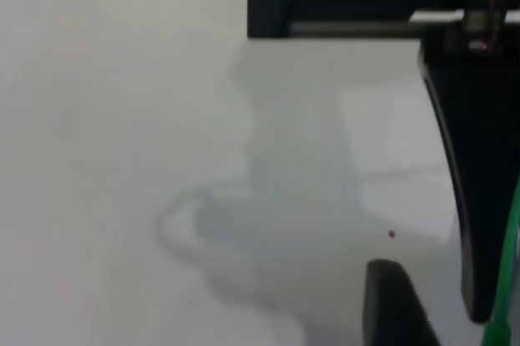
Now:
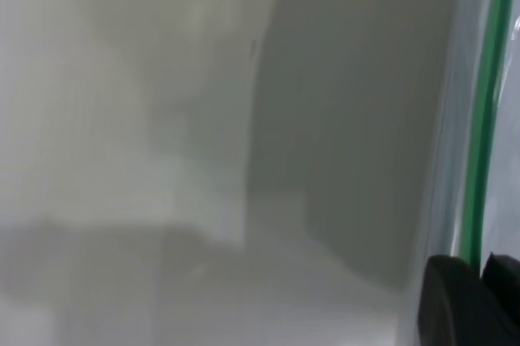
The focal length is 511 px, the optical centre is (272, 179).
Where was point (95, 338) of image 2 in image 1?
out of view
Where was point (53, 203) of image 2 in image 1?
out of view
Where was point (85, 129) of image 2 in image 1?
out of view
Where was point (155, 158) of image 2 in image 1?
out of view
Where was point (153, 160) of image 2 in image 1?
out of view
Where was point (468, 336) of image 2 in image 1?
on the gripper
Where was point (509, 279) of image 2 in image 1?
on the gripper
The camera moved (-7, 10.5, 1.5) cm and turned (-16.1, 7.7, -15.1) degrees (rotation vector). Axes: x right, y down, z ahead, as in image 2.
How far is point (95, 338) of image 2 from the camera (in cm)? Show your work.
In image 1: out of view, so can't triangulate
Estimated depth ≈ 23.2 cm
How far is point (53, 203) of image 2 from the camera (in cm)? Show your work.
In image 1: out of view, so can't triangulate
Estimated depth ≈ 23.1 cm
